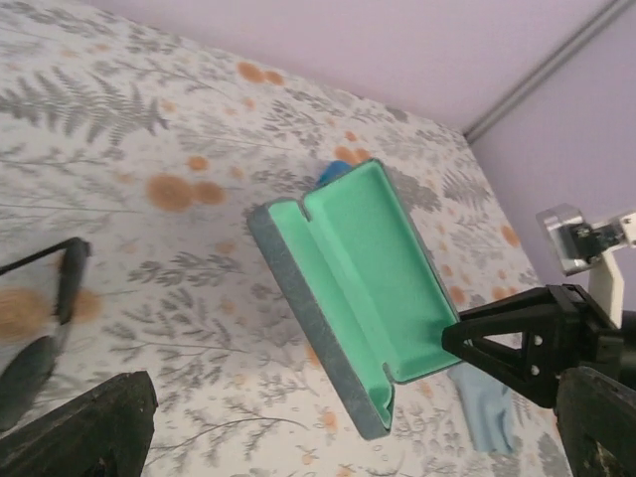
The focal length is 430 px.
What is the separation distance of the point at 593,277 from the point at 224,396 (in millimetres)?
291

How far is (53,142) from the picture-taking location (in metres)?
0.402

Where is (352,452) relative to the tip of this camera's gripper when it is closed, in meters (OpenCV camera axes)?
(0.024, 0.162, 0.298)

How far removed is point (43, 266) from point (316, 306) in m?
0.227

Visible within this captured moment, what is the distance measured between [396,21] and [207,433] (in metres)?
0.606

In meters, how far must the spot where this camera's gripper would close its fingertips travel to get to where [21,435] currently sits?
0.060

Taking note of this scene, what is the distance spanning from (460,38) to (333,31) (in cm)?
22.7

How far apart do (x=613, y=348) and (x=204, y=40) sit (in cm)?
59.4

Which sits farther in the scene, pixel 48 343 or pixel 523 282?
pixel 523 282

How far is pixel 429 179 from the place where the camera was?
73.0 cm

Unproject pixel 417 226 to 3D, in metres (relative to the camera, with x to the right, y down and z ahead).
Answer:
(0.151, -0.019, 0.638)

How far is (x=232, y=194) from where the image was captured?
1.577ft

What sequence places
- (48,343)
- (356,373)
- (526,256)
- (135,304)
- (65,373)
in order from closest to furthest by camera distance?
(356,373), (48,343), (65,373), (135,304), (526,256)

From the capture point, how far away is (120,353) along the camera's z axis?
1.110ft

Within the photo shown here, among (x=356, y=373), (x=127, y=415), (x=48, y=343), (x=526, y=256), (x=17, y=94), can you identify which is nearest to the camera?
(x=127, y=415)

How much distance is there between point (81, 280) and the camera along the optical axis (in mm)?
334

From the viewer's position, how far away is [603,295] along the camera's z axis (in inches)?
9.95

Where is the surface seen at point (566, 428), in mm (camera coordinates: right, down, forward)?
(53, 40, 87)

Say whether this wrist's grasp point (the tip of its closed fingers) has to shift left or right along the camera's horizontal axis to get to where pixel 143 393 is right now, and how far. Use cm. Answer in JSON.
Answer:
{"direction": "left", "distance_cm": 4.6}

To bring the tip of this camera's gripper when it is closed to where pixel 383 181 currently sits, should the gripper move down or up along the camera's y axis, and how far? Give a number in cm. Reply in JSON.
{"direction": "up", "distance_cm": 7.3}

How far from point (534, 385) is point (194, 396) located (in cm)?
25.3

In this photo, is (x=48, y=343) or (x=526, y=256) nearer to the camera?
(x=48, y=343)

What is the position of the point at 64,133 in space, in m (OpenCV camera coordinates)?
(-0.235, -0.097, 0.412)

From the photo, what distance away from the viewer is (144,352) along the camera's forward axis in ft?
1.141

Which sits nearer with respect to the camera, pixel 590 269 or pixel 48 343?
pixel 590 269

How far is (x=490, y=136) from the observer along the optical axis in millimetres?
906

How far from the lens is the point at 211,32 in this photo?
1.939 feet
